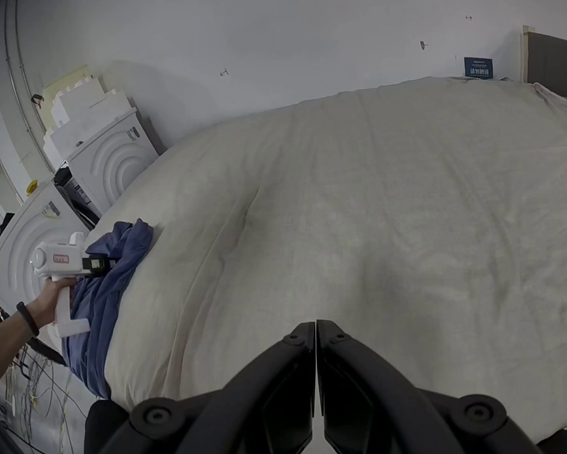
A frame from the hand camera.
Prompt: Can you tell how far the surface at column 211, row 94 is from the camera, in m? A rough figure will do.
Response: 1.08 m.

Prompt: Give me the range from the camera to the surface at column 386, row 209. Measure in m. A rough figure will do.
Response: 0.30 m.

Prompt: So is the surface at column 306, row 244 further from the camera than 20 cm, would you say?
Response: Yep.

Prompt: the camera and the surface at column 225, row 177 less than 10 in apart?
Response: Nope.

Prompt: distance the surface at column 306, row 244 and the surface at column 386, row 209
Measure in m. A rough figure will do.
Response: 0.13 m.

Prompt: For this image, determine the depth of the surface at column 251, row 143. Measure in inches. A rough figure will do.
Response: 27 in.

